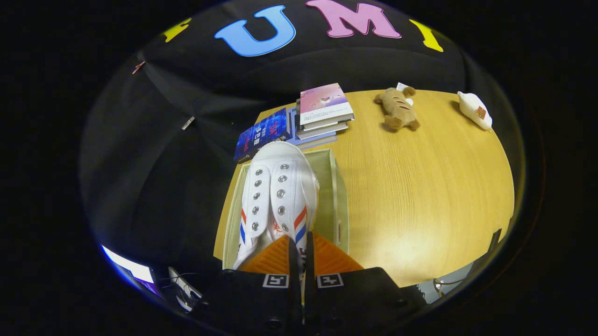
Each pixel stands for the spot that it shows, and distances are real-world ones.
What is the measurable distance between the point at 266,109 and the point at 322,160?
721 mm

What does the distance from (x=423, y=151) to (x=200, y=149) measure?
1097 mm

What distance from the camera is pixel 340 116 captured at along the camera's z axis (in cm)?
39.6

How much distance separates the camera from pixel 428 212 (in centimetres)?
25.7

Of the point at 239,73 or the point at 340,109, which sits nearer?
the point at 340,109

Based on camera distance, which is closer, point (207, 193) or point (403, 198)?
point (403, 198)

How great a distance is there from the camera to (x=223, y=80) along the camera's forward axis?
1.895ft

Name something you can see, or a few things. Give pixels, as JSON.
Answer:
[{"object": "storage box", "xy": [337, 196]}]

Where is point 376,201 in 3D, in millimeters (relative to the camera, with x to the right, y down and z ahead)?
(172, 76, 330)

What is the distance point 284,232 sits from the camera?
13.3 cm

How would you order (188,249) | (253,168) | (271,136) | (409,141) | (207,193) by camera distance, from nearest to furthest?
(253,168)
(409,141)
(271,136)
(188,249)
(207,193)

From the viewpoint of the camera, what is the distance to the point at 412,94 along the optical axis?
378mm

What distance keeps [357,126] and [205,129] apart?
92.1cm

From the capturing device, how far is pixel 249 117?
2.861ft

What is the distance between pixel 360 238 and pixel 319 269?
10.49 inches

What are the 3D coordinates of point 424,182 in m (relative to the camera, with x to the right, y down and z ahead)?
(0.300, 0.025, 0.295)

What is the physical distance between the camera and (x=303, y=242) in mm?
126

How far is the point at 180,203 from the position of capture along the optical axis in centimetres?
63.4
